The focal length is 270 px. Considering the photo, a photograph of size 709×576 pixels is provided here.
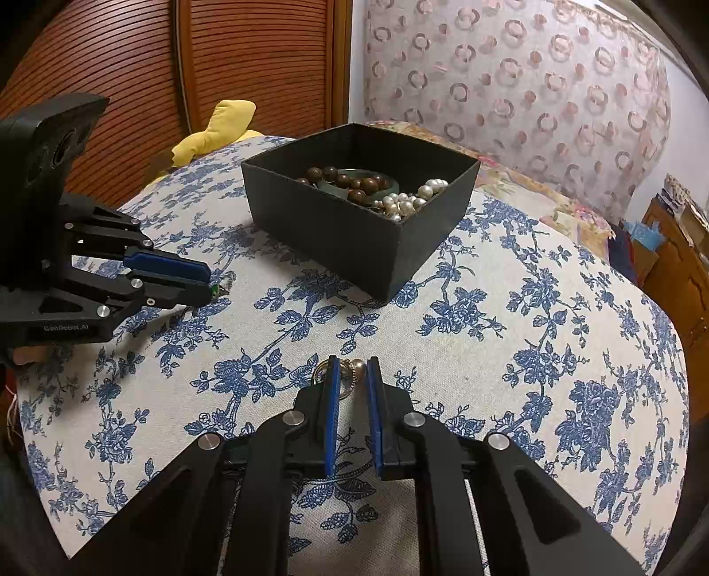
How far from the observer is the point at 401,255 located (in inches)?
5.24

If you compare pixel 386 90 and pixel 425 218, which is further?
pixel 386 90

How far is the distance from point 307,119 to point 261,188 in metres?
1.147

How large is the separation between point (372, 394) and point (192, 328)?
0.381 ft

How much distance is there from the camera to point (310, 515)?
0.086 metres

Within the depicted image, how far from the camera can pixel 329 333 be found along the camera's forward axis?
5.70 inches

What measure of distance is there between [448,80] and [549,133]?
2.574 ft

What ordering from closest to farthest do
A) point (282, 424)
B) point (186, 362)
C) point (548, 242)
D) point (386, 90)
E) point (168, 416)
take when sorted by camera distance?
point (282, 424)
point (168, 416)
point (186, 362)
point (548, 242)
point (386, 90)

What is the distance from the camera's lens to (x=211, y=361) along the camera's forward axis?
131 mm

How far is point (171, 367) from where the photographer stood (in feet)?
0.416

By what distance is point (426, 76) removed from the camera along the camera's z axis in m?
1.431

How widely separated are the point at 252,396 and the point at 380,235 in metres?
0.098

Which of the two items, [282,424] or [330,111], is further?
[330,111]

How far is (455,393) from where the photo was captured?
123 millimetres

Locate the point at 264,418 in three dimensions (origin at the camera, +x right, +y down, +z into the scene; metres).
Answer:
(-0.041, 0.056, 0.114)

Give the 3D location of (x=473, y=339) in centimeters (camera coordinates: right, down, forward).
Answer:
(6.7, 2.3, 14.2)

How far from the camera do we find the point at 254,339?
0.141 m

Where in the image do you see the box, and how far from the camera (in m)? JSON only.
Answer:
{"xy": [337, 222], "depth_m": 0.137}
